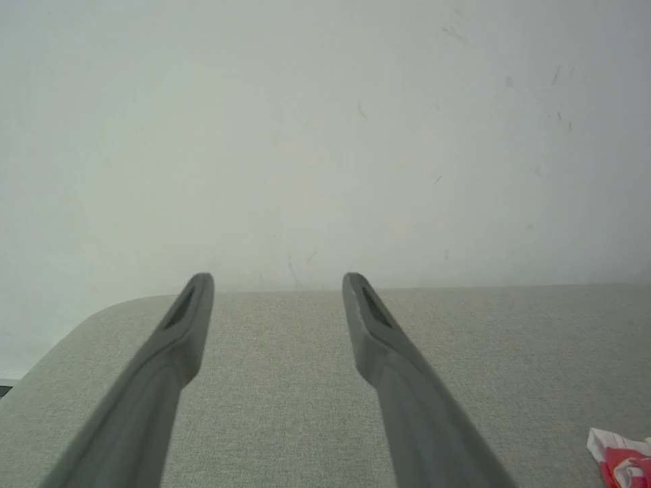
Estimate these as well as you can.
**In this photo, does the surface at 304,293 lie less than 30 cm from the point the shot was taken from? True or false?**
False.

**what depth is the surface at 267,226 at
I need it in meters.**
Estimated at 0.56 m.

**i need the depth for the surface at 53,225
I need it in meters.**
0.55 m, roughly.

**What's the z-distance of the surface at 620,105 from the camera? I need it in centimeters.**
49 cm from the camera.

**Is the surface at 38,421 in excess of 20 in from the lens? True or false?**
False.

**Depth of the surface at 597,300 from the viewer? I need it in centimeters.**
Approximately 40 cm.

